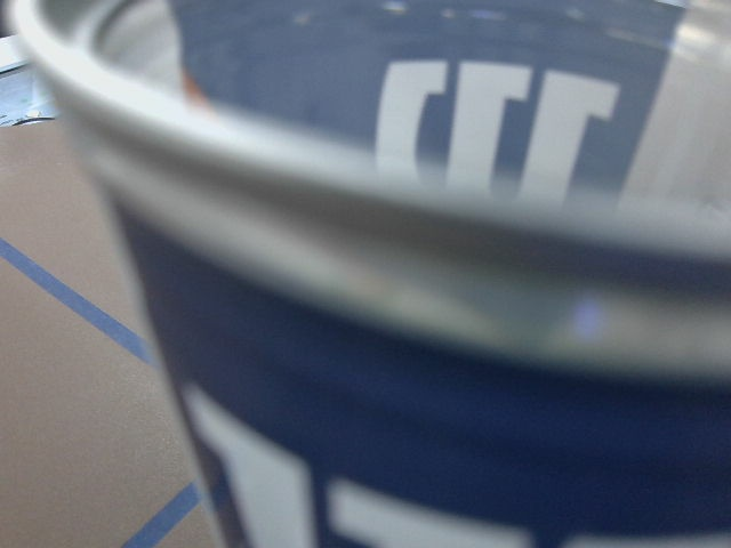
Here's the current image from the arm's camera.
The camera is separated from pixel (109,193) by 0.398 meters.
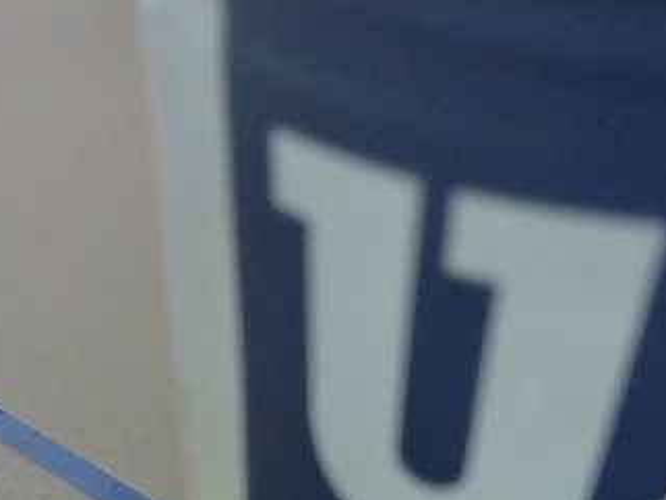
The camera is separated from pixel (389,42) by 0.101 meters.
